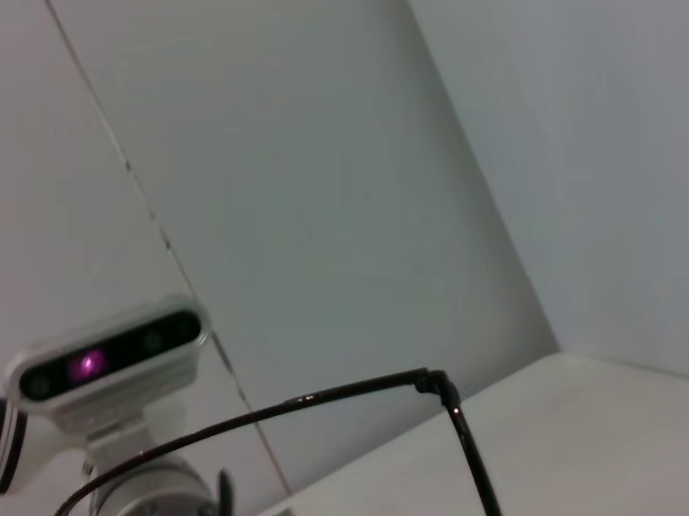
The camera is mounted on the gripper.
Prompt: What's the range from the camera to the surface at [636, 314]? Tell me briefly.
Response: The camera is 66.8 cm from the surface at [636, 314].

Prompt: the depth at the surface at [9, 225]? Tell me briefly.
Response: Its depth is about 66.2 cm.

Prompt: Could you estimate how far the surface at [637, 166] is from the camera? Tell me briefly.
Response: Roughly 59.2 cm.

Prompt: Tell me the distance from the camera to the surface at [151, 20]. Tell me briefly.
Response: Depth: 69.7 cm.

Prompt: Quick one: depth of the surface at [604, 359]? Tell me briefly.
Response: 76.6 cm, roughly.

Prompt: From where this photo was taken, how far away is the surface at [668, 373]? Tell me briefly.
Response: It's 68.0 cm away.

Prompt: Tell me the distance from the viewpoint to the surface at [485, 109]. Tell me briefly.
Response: 73.3 cm from the camera.

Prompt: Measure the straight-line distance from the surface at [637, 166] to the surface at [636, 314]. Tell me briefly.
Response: Just about 15.9 cm.

